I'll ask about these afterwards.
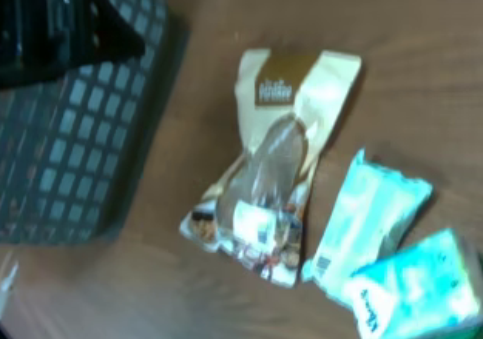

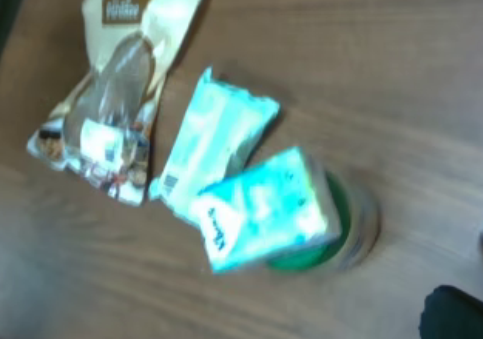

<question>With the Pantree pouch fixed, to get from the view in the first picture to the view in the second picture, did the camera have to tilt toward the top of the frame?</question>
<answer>no</answer>
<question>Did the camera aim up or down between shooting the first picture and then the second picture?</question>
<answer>down</answer>
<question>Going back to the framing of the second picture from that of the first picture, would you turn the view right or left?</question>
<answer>right</answer>
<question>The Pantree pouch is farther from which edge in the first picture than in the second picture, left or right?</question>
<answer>left</answer>
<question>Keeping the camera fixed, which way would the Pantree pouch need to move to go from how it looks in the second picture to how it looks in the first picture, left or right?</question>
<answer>right</answer>
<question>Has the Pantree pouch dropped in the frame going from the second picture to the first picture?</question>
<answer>yes</answer>
